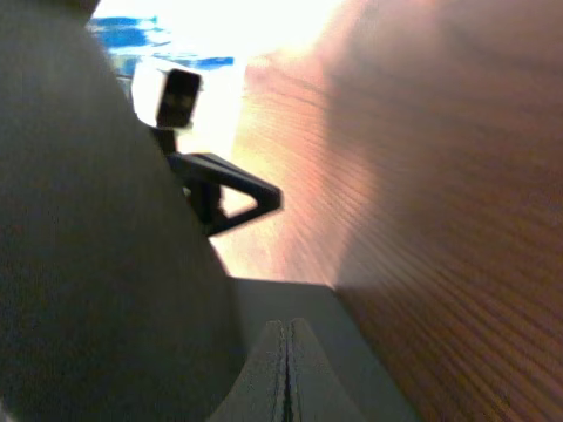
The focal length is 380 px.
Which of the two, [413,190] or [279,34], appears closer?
[413,190]

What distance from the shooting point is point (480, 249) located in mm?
164

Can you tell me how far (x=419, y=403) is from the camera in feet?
0.623

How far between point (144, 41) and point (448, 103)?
1031 millimetres

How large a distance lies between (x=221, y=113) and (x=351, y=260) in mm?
941

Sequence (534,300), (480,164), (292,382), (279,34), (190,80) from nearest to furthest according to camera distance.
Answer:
(292,382) → (534,300) → (480,164) → (190,80) → (279,34)

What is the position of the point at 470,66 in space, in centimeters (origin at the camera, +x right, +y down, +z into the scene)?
(9.0, -6.9, 17.9)

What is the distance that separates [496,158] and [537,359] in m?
0.079

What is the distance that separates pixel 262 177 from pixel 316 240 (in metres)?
0.244

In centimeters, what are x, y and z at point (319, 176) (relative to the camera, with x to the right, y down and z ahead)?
(3.5, -3.2, 34.9)

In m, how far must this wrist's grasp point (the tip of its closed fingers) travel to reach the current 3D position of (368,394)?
0.128

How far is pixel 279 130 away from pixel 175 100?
9.65 inches

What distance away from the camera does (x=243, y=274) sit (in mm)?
609

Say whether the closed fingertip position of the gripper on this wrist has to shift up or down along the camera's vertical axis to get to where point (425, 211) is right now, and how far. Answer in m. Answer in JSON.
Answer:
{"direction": "up", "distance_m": 0.034}

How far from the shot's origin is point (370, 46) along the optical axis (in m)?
0.280

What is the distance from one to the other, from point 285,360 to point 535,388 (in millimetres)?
112

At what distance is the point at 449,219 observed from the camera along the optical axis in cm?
18.3

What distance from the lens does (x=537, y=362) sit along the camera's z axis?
0.438 ft

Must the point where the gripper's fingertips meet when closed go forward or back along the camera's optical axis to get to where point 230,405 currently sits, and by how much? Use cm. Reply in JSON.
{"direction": "back", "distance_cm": 3.5}

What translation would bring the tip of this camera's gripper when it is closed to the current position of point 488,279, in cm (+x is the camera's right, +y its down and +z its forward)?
(8.7, -0.6, 6.3)

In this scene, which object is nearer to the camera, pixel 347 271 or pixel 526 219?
pixel 526 219

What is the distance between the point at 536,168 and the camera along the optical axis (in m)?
0.142

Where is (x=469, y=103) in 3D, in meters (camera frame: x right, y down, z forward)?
(0.088, -0.050, 0.178)

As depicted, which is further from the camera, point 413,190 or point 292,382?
point 413,190

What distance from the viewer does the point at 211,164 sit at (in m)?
0.268

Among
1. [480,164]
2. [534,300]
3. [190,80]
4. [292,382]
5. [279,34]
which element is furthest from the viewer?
[279,34]

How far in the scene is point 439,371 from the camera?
179 mm
